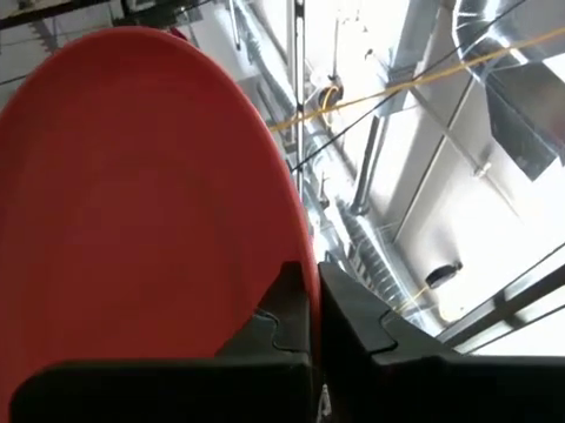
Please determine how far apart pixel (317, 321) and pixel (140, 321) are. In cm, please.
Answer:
9 centimeters
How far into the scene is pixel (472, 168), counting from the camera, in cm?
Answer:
301 centimeters
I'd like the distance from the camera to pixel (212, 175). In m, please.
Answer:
0.13 meters
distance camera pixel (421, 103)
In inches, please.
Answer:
134 inches
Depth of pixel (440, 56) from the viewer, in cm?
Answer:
285 centimeters
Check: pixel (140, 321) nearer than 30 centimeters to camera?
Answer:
yes
